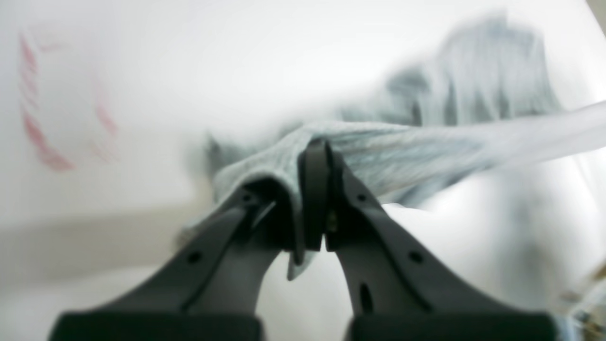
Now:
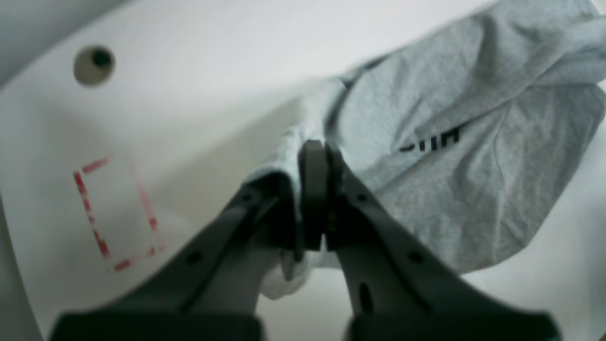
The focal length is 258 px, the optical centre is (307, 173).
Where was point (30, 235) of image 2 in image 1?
out of view
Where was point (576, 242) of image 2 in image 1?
[484, 225]
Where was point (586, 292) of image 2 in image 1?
[487, 264]
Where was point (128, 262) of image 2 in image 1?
[71, 163]
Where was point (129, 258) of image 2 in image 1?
[71, 160]
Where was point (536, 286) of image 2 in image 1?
[454, 255]
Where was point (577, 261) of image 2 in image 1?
[483, 239]
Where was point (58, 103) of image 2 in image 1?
out of view
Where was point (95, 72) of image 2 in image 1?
out of view
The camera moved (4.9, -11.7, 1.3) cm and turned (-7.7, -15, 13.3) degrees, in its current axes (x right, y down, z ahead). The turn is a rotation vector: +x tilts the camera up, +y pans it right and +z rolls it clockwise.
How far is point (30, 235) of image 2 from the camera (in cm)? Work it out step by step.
In image 1: out of view, so can't triangulate
Depth by eye ≈ 37.2 cm
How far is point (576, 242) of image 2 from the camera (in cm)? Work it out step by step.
In image 1: (484, 225)
Lens distortion: small
Without the rotation = (484, 225) rotated by (7.7, 15, -13.3) degrees = (611, 137)
Disparity in y = 137 − 242 = -105 px
Pixels from centre = 137 − 173 = -36 px
Depth = (focal length × move down − pixels from centre × move ahead) / disparity = (258 × (-11.7) − (-36) × 1.3) / (-105) = (-3018.6 − (-46.8)) / (-105) = -2971.8 / (-105) = 28.3 cm
